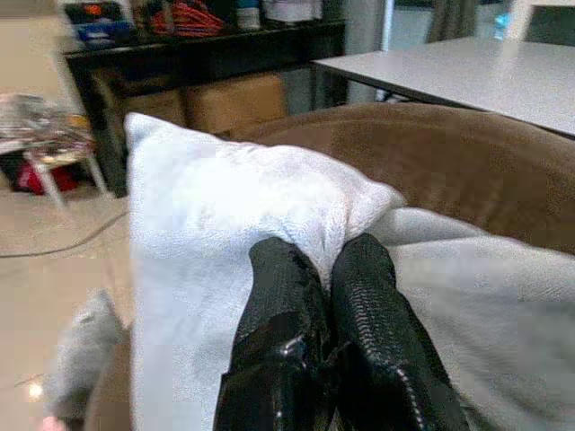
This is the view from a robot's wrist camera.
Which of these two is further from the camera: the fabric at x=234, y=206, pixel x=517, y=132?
pixel x=517, y=132
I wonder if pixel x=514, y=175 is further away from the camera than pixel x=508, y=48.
No.
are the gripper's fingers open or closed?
the fingers are nearly closed, with just a narrow gap between them.
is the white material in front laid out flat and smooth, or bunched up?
it's bunched up and draped in loose folds.
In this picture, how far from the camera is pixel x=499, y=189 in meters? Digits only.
0.492
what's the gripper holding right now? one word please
cloth
